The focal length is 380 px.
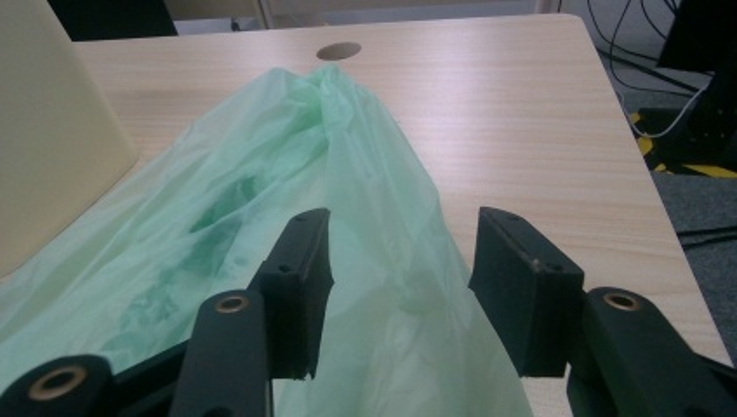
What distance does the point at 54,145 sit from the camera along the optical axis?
0.239 metres

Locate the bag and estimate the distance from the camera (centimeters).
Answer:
(261, 200), 23.1 centimeters

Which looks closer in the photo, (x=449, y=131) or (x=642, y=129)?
(x=449, y=131)

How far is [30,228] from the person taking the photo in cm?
23.3

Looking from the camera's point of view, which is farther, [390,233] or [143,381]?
[390,233]

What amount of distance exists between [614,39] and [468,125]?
1869 millimetres

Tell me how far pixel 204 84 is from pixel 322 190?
9.87 inches

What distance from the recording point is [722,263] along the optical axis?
0.884 meters

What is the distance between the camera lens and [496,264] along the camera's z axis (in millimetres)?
89

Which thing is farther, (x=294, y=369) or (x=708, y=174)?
(x=708, y=174)

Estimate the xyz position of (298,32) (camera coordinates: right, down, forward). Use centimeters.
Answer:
(-9.0, -22.7, 48.3)

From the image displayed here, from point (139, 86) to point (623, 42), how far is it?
6.429 feet

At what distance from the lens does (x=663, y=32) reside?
1.631 metres

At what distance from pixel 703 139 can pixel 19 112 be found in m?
1.511

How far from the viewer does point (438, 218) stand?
0.617ft

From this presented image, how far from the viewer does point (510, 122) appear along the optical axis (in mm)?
273

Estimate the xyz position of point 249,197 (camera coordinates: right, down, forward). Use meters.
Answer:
(-0.074, -0.007, 0.235)

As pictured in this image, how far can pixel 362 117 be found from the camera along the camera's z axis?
239 mm
